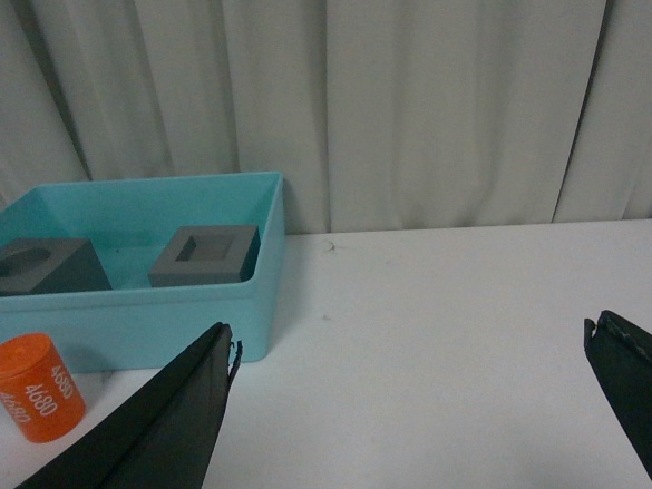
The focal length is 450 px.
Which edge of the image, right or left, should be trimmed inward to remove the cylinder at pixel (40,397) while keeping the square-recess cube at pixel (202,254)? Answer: left
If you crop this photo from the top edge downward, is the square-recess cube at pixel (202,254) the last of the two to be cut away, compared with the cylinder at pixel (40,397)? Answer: no
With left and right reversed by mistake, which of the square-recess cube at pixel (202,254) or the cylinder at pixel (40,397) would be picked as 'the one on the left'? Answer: the square-recess cube
